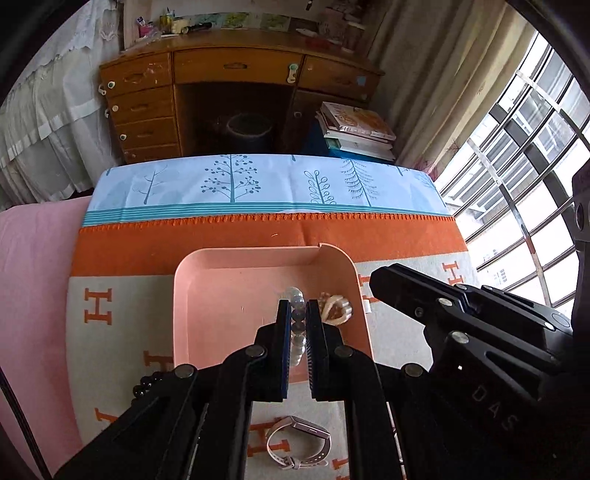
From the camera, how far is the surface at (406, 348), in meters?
0.245 m
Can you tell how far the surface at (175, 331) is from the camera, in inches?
6.6 in
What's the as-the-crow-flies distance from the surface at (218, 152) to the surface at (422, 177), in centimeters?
106.2 cm
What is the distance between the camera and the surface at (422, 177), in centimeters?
42.7 cm
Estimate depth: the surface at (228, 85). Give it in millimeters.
859 mm
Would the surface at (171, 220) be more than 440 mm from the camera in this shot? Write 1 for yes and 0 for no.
0
